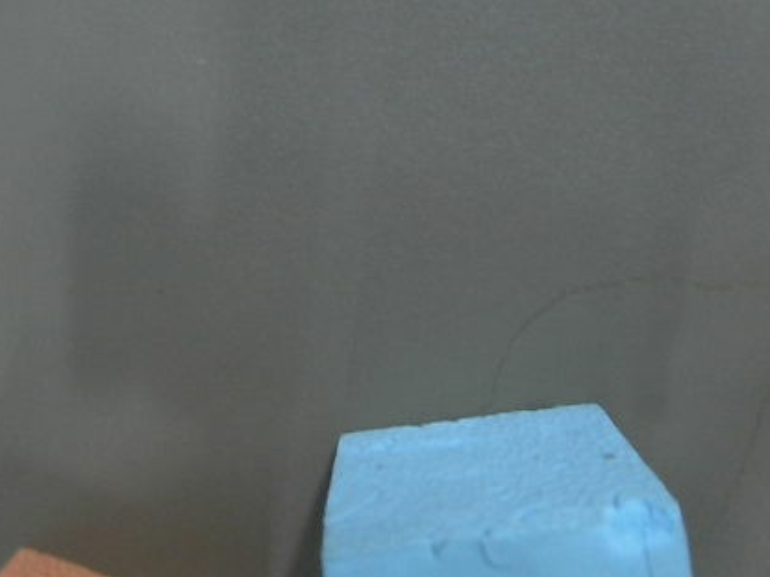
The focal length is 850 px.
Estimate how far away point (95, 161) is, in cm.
19.4
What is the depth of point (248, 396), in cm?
19.7
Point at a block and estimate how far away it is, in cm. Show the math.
Pixel: (509, 516)
Endpoints: (326, 512), (680, 512)
Size in the image = 680 - 326 = 354 px
Physical size ≈ 6.1 cm
Depth = focal length × physical size / size in the image = 850 × 6.1 / 354 = 14.6 cm
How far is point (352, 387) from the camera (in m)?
0.197
